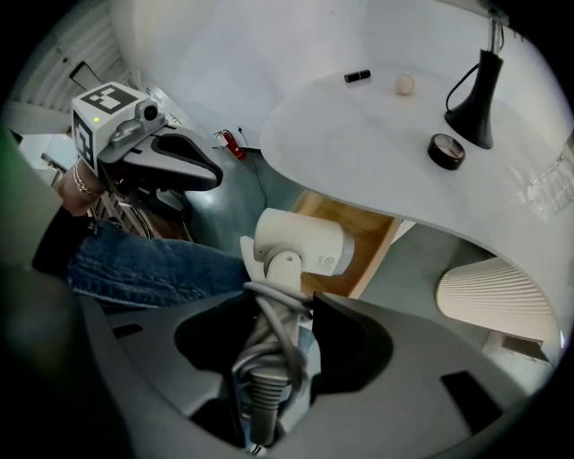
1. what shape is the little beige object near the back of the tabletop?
round, like a ball
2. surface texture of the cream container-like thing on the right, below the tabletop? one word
ribbed
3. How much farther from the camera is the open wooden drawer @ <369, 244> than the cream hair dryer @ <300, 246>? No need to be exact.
183mm farther.
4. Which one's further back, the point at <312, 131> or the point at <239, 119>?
I'd go with the point at <239, 119>.
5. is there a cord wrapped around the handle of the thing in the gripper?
Yes, a grey cord
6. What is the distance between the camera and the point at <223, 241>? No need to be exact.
It's about 1452mm away.
